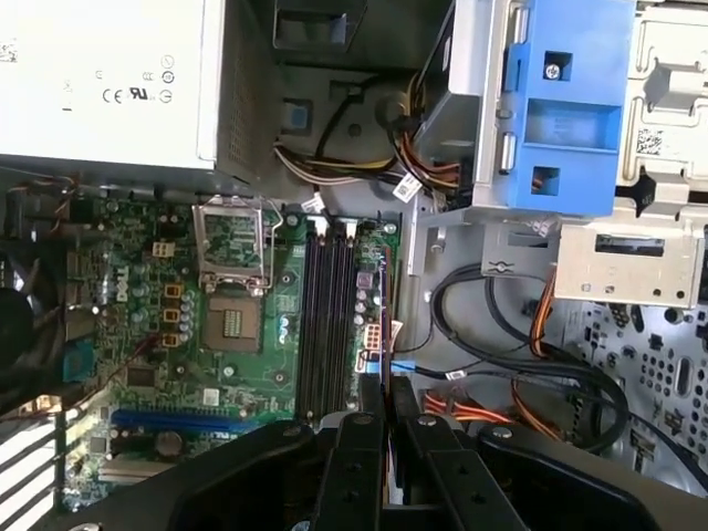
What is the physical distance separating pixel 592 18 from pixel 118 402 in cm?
37.3

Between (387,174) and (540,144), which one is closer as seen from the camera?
(540,144)

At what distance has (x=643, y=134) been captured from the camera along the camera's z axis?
6.89 inches

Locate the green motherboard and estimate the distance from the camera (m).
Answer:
(134, 364), 0.327 m

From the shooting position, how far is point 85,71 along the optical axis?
17.3cm

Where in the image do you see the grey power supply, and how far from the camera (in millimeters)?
(99, 77), 173 millimeters

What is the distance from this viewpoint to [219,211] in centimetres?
29.6

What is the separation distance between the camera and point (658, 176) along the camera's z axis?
175 mm

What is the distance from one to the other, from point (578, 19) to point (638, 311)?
192 millimetres

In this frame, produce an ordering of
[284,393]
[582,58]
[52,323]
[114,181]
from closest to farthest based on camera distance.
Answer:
[582,58] < [52,323] < [114,181] < [284,393]

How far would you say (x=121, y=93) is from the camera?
6.85 inches

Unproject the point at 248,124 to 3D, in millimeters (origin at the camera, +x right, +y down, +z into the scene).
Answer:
(-55, -76, 225)

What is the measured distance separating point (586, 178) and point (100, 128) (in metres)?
0.194

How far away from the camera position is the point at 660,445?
249 millimetres

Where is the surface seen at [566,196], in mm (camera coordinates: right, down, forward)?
(82, -29, 168)

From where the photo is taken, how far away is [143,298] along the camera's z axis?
323mm

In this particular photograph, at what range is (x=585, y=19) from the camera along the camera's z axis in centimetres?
16.3

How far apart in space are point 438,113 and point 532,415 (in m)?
0.231

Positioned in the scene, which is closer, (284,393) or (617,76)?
(617,76)
